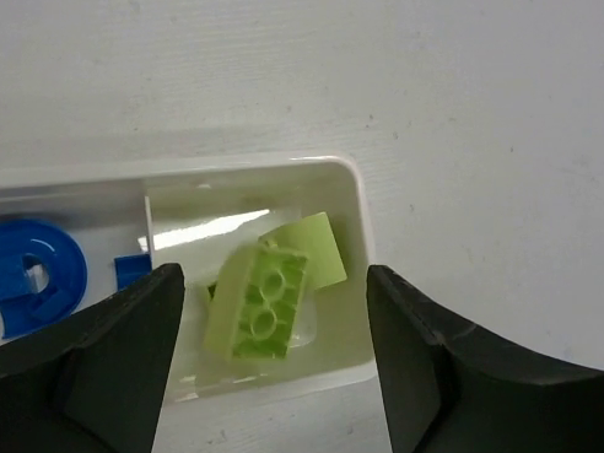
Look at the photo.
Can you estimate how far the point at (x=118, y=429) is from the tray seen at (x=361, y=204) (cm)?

It's about 13.6 centimetres.

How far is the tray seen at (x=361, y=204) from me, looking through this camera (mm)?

Somewhere near 207 millimetres.

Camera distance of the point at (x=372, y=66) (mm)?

Roughly 292 millimetres from the viewpoint.

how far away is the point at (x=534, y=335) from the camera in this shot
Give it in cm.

It's roughly 30.0 centimetres from the lens.

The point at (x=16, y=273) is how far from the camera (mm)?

It's roughly 198 millimetres from the lens.

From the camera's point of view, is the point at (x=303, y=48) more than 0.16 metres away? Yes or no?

Yes.

